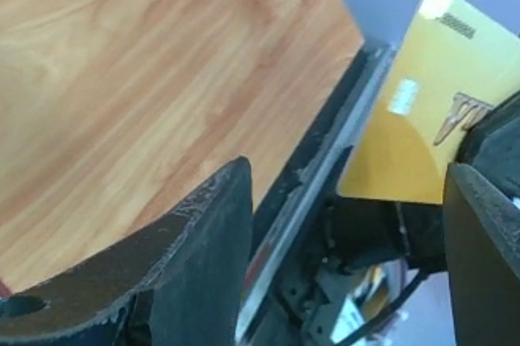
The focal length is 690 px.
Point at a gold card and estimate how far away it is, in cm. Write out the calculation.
Position in the image: (465, 63)
Edges: (406, 201), (489, 19)
Size in pixels = sqrt((489 - 406)^2 + (201 - 19)^2) = 200 px
Real size: about 5.5 cm
Distance from the camera = focal length * real size / size in pixels = 690 * 5.5 / 200 = 19.0 cm
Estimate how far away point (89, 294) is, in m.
0.076
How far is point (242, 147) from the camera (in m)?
0.523
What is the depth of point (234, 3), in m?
0.576
